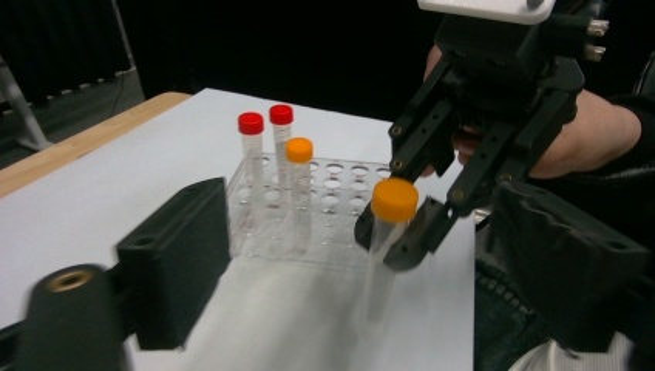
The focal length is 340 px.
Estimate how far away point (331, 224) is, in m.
0.285
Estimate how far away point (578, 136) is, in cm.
20.4
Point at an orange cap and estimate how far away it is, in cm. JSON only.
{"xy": [394, 203], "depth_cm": 14.9}
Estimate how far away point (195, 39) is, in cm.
122.7
